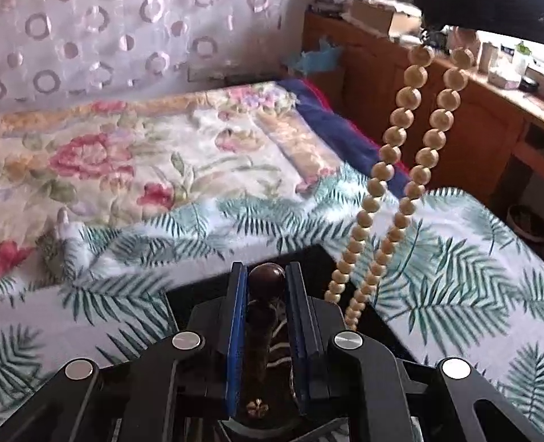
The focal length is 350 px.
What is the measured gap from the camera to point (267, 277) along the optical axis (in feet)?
0.387

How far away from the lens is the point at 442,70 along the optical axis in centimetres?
124.1

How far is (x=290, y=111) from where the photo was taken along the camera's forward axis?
1.231 meters

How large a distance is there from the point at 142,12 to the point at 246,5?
1.954ft

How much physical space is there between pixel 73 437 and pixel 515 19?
0.449 feet

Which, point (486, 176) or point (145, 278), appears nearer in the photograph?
point (145, 278)

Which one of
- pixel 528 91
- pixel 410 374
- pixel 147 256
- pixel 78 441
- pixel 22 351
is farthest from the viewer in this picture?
pixel 528 91

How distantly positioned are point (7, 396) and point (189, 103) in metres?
1.173

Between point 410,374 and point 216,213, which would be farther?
point 216,213

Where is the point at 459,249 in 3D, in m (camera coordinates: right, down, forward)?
(0.214, 0.036, 0.361)

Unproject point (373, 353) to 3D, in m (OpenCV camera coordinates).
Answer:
(0.024, 0.031, 0.076)

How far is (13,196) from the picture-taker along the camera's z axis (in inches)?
28.63

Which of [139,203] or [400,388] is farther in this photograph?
[139,203]

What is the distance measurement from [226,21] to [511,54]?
5.013 ft

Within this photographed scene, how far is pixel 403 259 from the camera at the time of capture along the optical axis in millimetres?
344

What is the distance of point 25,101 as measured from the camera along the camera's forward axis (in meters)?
1.493

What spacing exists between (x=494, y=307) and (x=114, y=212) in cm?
74.0

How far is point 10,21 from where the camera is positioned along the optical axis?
118.5 cm

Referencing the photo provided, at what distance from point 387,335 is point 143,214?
2.139ft

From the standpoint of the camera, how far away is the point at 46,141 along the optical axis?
0.945m

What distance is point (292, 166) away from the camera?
962 mm

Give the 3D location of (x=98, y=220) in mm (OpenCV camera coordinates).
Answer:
(-387, 6, 716)

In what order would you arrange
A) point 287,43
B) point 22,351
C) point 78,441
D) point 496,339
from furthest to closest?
point 287,43, point 496,339, point 22,351, point 78,441
